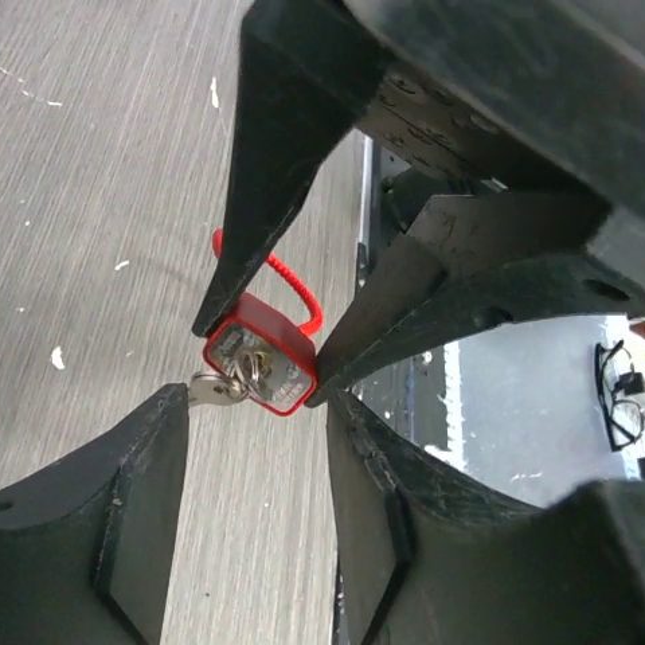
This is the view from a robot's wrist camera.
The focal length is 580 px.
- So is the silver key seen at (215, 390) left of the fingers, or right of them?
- left
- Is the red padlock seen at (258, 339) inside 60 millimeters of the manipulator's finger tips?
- yes
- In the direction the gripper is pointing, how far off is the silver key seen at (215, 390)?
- 11 millimeters
